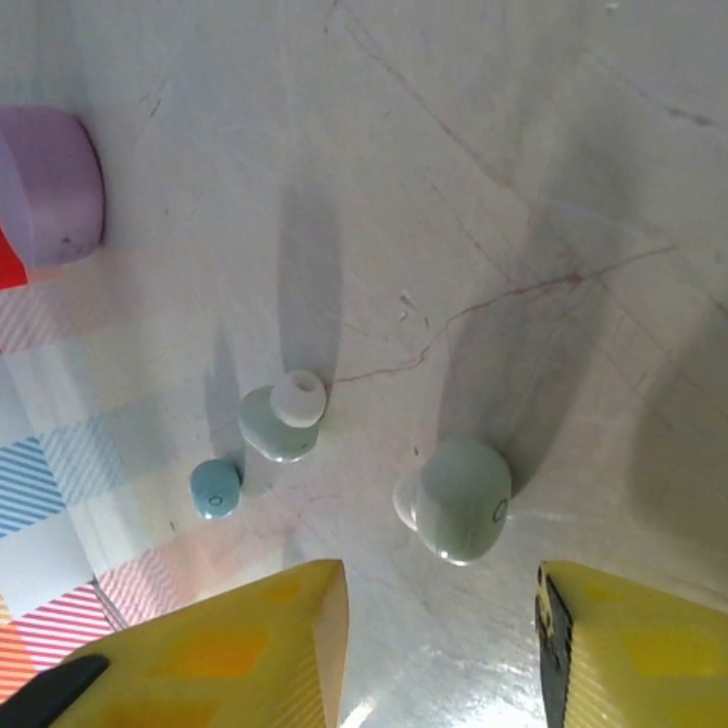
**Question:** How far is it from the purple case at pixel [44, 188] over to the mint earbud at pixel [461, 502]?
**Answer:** Looks like 169 millimetres.

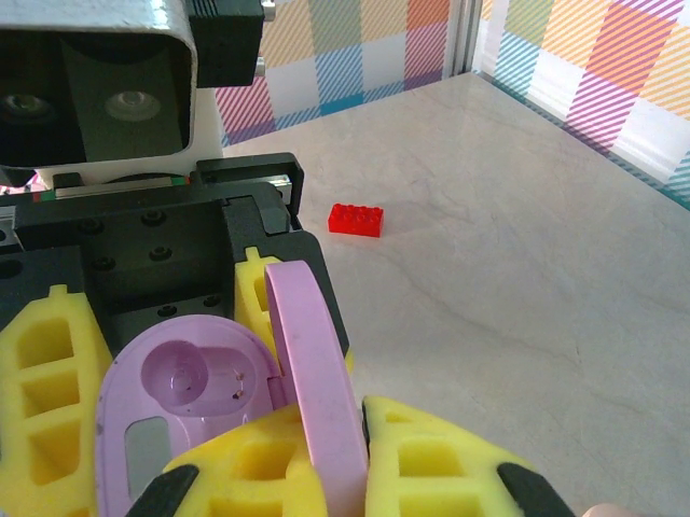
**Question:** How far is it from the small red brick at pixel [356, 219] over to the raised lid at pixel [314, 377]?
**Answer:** Looks like 449 millimetres.

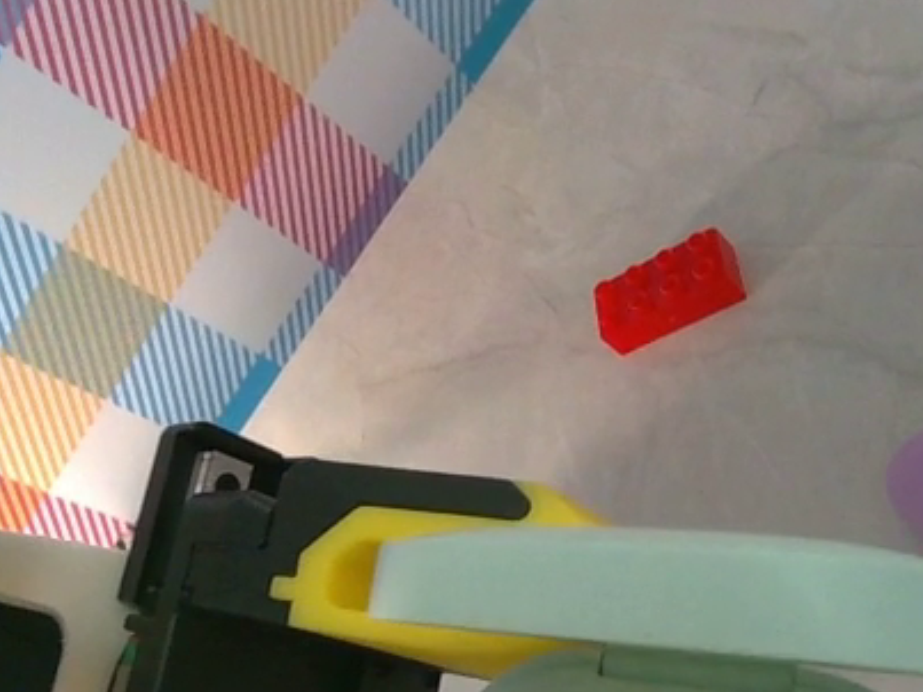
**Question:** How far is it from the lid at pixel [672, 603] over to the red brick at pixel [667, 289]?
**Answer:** Looks like 361 millimetres.

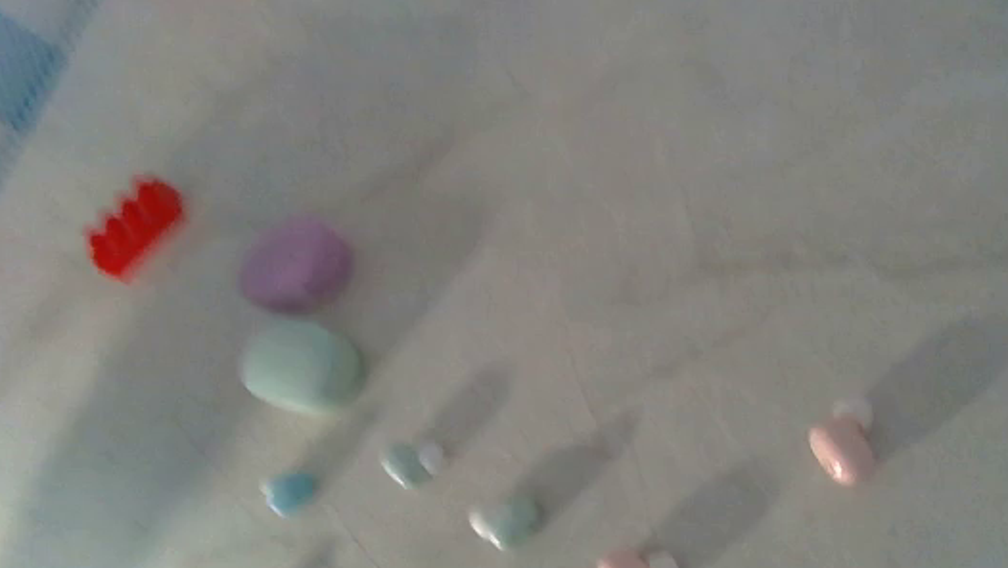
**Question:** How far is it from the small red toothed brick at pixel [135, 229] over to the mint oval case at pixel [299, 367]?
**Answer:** Looks like 211 millimetres.

